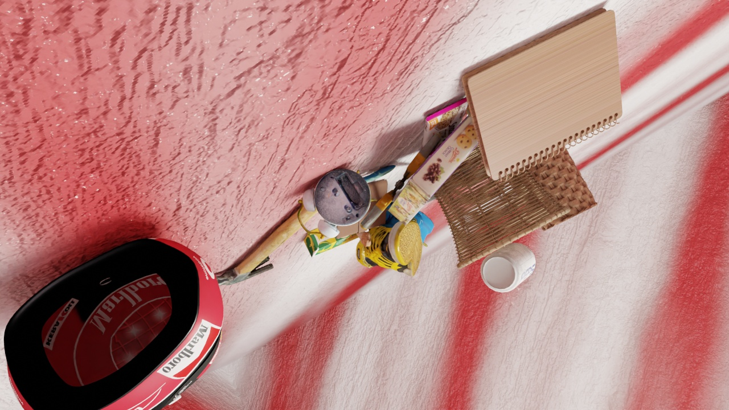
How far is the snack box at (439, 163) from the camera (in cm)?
79.7
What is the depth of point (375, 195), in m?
0.91
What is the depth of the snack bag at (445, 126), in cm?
81.3
